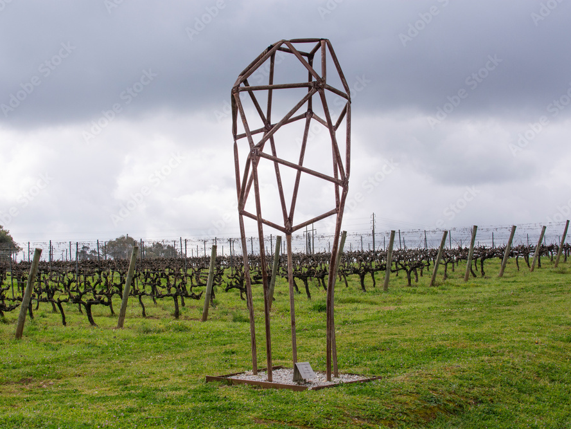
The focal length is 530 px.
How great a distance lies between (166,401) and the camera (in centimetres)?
640

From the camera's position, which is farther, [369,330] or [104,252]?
[104,252]

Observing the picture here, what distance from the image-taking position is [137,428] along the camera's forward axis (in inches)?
209

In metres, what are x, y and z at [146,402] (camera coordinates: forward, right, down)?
(6.40, -1.69, 2.27)

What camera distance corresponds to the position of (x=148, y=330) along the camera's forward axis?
12589 millimetres

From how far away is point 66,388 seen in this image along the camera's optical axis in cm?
756

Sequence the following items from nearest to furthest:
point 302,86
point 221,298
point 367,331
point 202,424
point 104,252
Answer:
point 202,424 < point 302,86 < point 367,331 < point 221,298 < point 104,252

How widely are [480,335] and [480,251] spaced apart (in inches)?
825

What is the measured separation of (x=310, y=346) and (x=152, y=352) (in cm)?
308

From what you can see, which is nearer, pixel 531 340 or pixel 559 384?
pixel 559 384

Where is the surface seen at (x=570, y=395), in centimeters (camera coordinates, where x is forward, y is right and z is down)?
(742, 401, 255)

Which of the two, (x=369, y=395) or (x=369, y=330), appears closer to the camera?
(x=369, y=395)

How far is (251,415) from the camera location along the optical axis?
18.5 feet

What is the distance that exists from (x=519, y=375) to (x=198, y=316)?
10161 mm

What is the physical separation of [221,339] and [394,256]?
26.6 m

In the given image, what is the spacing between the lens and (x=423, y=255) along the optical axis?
3445 centimetres

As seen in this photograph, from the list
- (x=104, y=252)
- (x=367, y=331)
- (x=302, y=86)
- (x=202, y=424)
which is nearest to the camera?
(x=202, y=424)

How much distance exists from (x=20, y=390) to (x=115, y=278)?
22.5 m

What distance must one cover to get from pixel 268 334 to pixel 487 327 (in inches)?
268

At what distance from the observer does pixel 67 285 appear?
2169 centimetres

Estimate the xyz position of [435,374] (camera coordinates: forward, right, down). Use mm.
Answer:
(7262, 2068, 2200)

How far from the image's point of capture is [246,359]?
9.30 m

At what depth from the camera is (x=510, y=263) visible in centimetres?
3592
